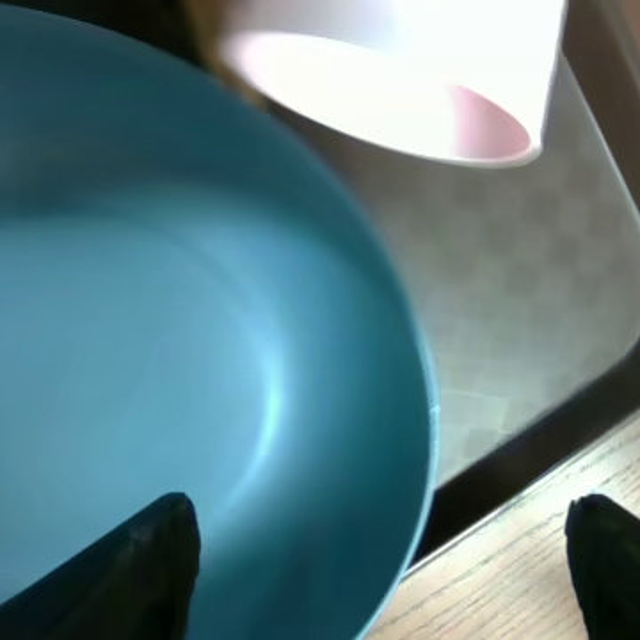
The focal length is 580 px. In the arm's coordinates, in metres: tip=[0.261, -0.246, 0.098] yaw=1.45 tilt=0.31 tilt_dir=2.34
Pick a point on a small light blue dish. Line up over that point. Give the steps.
Small light blue dish: at (118, 335)
Going straight down, the gripper lands at: (329, 369)
Offset right in the picture ≈ -0.064 m
Offset up in the picture ≈ 0.009 m
Picture right, in the arm's axes = (cos(yaw), sin(yaw)) = (cos(1.45), sin(1.45)) = (0.121, 0.993)
Picture up, in the arm's axes = (-sin(yaw), cos(yaw)) = (-0.993, 0.121)
Move = offset right · picture right + offset up · picture up = -0.064 · (0.121, 0.993) + 0.009 · (-0.993, 0.121) = (-0.017, -0.062) m
Goal = tip + move = (0.261, -0.246) + (-0.017, -0.062) = (0.244, -0.308) m
Distance to move = √((-0.017)² + (-0.062)²) = 0.064 m
Already lined up (within 0.02 m)? 0.064 ≥ 0.02, so no
